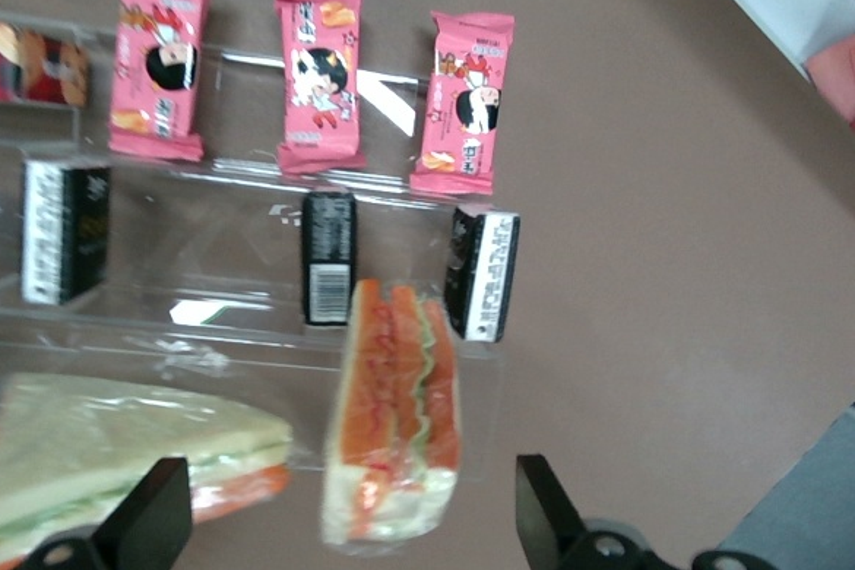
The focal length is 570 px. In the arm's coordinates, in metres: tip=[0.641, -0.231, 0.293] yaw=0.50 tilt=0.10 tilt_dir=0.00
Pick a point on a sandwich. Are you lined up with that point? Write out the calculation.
Sandwich: at (70, 443)
Going straight down, the gripper lands at: (352, 345)
Error right in the image ~ -0.119 m
Error up in the image ~ -0.032 m
Image right, in the arm's axes = (cos(yaw), sin(yaw)) = (cos(0.50), sin(0.50)) = (0.878, 0.479)
Image up, in the arm's axes = (-sin(yaw), cos(yaw)) = (-0.479, 0.878)
Move = error right * image right + error up * image up = -0.119 * (0.878, 0.479) + (-0.032) * (-0.479, 0.878) = (-0.089, -0.085) m
Target = tip + move = (0.641, -0.231) + (-0.089, -0.085) = (0.552, -0.316) m
Distance to move = sqrt((-0.089)**2 + (-0.085)**2) = 0.123 m
Lined up (within 0.02 m)? 0.123 >= 0.02, so no
